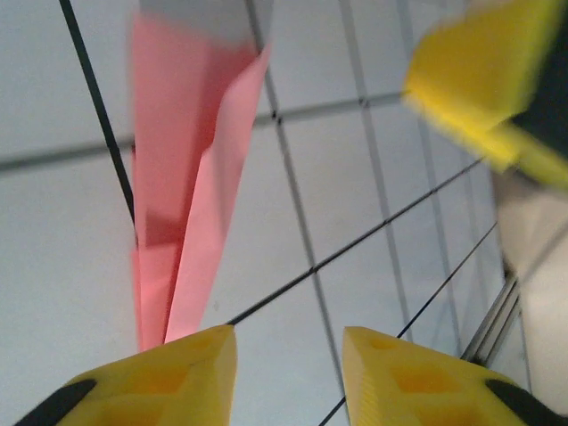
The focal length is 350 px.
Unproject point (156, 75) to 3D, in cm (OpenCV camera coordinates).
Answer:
(-5.9, -6.4, 16.2)

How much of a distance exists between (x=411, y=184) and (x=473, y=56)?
249mm

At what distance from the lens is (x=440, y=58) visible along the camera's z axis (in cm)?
10.3

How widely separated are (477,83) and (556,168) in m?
0.03

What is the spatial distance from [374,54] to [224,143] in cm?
18.1

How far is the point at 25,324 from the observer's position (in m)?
0.12

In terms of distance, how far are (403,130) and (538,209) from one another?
347 millimetres

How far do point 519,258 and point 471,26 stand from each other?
1.937 feet

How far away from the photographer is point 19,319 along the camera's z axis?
0.407 ft

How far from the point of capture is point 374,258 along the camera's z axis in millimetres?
285

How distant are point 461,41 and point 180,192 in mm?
127

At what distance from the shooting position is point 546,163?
0.09 m

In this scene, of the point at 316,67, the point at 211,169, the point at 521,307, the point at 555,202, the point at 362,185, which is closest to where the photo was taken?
the point at 211,169

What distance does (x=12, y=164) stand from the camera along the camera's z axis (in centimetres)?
12.4

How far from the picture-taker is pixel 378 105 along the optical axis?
0.973 feet

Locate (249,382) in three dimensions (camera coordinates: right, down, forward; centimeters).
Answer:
(-1.9, 9.4, 19.3)

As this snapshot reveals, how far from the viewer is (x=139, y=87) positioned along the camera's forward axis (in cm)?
15.7

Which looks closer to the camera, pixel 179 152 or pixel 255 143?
pixel 179 152

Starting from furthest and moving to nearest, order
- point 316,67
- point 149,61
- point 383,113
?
point 383,113, point 316,67, point 149,61

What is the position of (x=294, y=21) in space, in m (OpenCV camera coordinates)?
(0.007, -0.124, 0.229)

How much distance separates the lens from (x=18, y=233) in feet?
0.41

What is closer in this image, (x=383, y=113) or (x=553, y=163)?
(x=553, y=163)

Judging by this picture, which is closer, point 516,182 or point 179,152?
point 179,152
